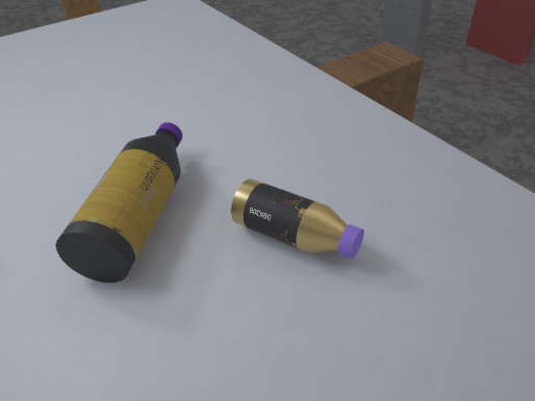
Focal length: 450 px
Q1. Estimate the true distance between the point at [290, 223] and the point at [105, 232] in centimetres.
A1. 16.4 cm

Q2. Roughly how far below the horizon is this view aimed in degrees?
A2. 40°

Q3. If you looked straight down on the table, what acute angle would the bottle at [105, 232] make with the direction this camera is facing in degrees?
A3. 15°

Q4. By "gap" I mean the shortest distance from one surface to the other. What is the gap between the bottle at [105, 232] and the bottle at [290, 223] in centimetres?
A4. 7.4 cm

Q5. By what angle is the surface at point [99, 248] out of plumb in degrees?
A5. 0°

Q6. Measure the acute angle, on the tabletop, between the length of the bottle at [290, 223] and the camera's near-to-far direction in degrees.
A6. 54°

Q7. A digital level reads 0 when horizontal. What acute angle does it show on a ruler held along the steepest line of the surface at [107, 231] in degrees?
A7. 35°

